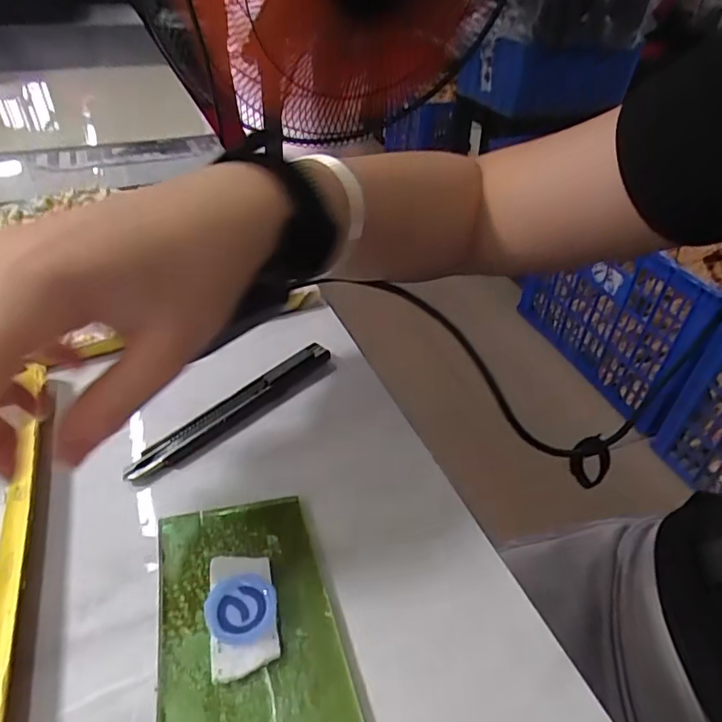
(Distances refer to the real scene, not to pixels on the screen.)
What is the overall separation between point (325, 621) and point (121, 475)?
124mm

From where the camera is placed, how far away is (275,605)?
20.7 cm

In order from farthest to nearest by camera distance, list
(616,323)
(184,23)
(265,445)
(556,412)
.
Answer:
(616,323)
(556,412)
(184,23)
(265,445)

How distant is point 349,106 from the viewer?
71.5 cm

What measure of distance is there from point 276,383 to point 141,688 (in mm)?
159

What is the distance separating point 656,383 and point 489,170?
111.8 cm

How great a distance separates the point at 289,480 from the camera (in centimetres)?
26.4

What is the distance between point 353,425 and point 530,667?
0.144m

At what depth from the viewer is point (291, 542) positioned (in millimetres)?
233

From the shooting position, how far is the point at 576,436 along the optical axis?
1.225 metres

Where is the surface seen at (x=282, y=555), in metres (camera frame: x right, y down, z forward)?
(-0.034, 0.084, 0.228)

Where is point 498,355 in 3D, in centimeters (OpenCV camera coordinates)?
(30.1, -1.1, 114.6)

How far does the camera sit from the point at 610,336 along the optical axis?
135.5cm

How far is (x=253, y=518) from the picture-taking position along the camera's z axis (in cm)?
24.1

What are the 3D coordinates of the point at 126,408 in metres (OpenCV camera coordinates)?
(-0.082, 0.016, 0.183)

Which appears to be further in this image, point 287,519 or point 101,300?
point 287,519

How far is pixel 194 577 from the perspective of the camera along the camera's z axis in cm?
22.0

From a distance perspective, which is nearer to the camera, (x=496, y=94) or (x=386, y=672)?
(x=386, y=672)

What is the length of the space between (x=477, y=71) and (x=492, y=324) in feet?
3.671

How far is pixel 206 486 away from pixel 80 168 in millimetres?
443

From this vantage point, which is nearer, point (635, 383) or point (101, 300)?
point (101, 300)

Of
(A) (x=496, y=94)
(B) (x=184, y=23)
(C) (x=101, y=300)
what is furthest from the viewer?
(A) (x=496, y=94)

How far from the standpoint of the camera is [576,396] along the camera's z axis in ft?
3.979
